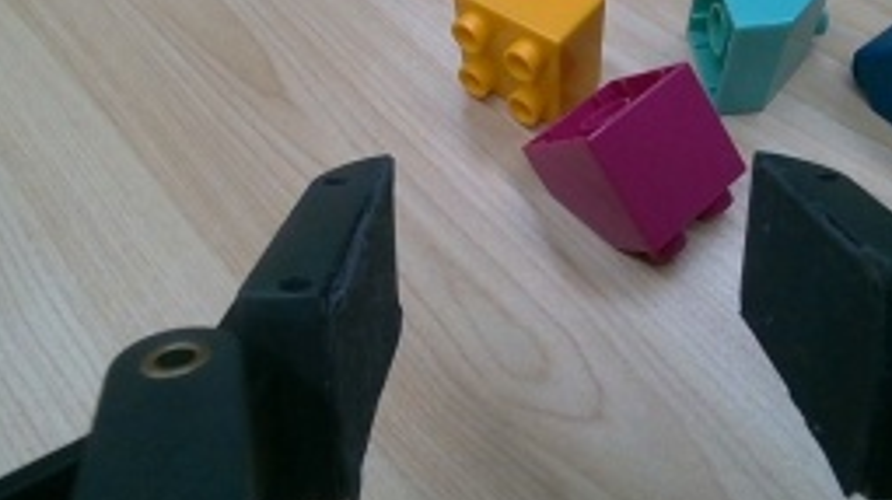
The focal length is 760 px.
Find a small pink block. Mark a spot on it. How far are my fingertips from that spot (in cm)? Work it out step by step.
Where the fingertips would meet: at (565, 202), depth ≈ 11.2 cm
Small pink block: at (638, 166), depth ≈ 15.7 cm
Forward = object depth - fingertip depth = 15.7 - 11.2 = 4.5 cm
Right of the fingertips ≈ 1.9 cm
Down from the fingertips ≈ -0.5 cm
Straight-line distance = sqrt(forward^2 + right^2 + down^2) = sqrt(4.5^2 + 1.9^2 + (-0.5)^2) = 4.9 cm
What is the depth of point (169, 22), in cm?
22.7
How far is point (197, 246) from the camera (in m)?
0.181
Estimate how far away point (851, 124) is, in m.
0.192
